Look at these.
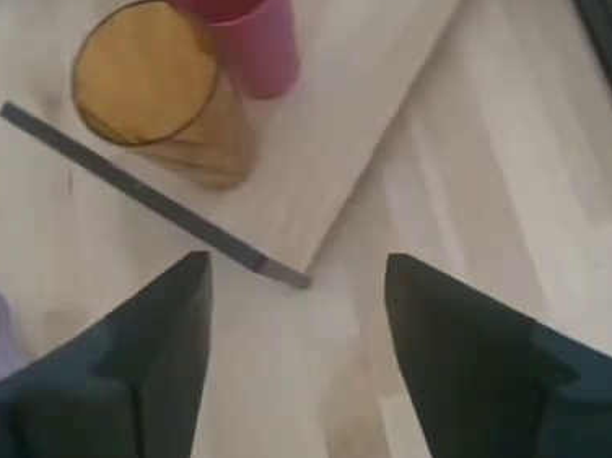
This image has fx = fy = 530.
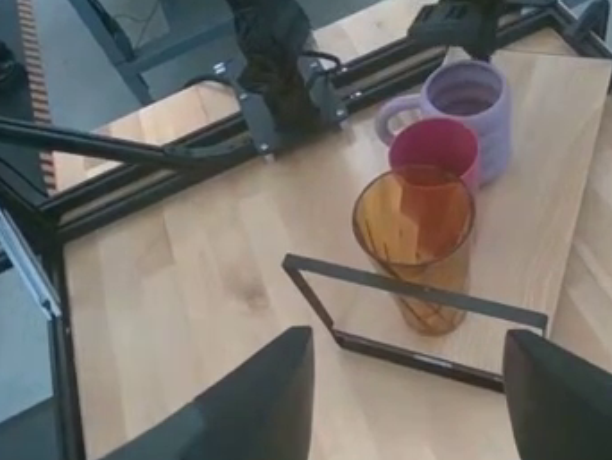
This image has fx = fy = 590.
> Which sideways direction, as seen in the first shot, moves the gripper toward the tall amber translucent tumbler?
left
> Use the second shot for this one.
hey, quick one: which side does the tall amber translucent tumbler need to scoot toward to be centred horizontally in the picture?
left
